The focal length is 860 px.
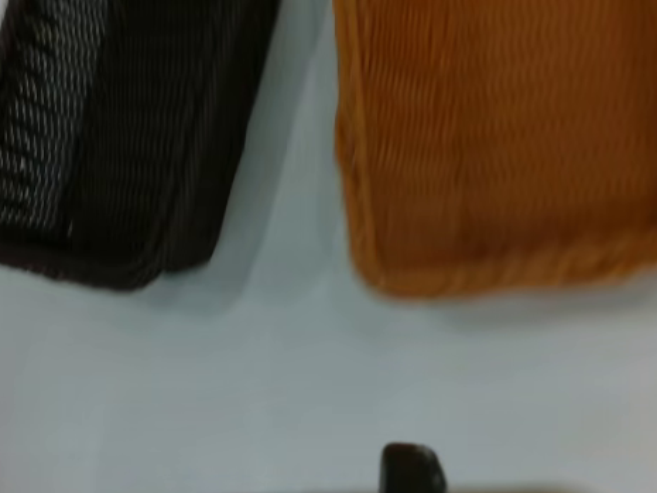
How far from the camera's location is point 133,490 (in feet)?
1.91

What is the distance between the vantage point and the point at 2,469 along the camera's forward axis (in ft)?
2.10

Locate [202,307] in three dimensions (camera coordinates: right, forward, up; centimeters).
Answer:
(-8.7, 59.1, -4.2)

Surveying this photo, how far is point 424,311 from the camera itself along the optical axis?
517 millimetres

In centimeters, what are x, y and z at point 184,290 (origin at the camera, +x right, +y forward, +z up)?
(-10.2, 60.1, -3.1)

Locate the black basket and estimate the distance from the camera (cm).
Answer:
[117, 108], 66.4 cm

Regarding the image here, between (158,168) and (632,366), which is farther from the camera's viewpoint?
(158,168)

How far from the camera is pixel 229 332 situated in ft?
1.89

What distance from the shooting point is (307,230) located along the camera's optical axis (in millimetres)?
567

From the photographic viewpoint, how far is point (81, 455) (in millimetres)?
609

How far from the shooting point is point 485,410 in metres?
0.49

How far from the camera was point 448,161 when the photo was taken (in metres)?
0.52

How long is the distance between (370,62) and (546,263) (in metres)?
0.16

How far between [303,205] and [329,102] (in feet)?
0.24

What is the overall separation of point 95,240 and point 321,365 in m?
0.21

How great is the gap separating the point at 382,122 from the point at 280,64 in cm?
14.5

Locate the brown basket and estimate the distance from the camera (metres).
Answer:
(527, 93), 0.513 metres
